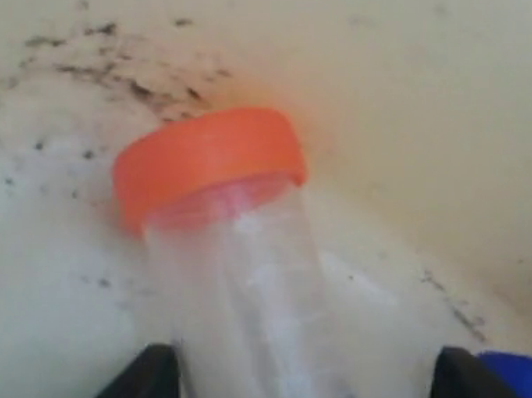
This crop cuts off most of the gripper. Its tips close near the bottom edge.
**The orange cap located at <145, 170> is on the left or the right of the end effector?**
Left

